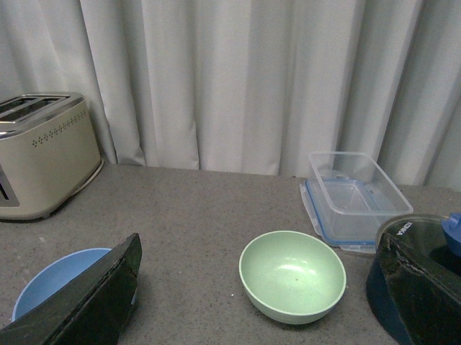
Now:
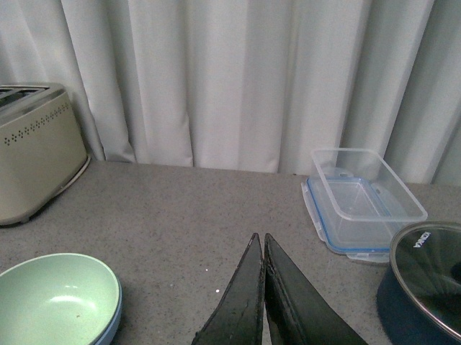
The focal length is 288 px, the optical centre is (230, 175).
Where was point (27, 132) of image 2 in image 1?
[51, 136]
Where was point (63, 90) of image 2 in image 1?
[82, 99]
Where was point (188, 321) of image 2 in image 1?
[195, 302]
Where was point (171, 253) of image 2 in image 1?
[179, 245]
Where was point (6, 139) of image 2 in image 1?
[34, 141]
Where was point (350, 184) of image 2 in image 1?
[346, 185]
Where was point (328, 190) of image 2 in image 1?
[323, 188]
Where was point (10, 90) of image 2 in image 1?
[35, 98]
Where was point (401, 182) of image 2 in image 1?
[391, 182]
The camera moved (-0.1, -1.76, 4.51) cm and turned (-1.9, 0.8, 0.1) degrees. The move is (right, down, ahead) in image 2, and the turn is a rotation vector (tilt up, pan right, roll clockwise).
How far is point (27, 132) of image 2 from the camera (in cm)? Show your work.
Same point in image 1: (51, 136)
Lens distortion: small
With the camera's turn undone = (51, 136) rotated by (1.9, -0.8, -0.1) degrees = (44, 126)
Disparity in x = 44 - 27 = 17 px
Pixels from centre = 44 - 230 = -186 px
Depth = (focal length * move right - pixels from centre * move ahead) / disparity = (288 * (-0.1) - (-186) * 4.51) / 17 = (-28.8 - (-838.86)) / 17 = 810.06 / 17 = 47.7 cm
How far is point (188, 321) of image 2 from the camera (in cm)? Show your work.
Same point in image 1: (195, 302)
Lens distortion: small
With the camera's turn undone = (195, 302) rotated by (1.9, -0.8, -0.1) degrees = (192, 291)
Disparity in y = 291 - 321 = -30 px
Pixels from centre = 291 - 175 = 116 px
Depth = (focal length * move down - pixels from centre * move ahead) / disparity = (288 * (-1.76) - 116 * 4.51) / (-30) = (-506.88 - 523.16) / (-30) = -1030.04 / (-30) = 34.3 cm
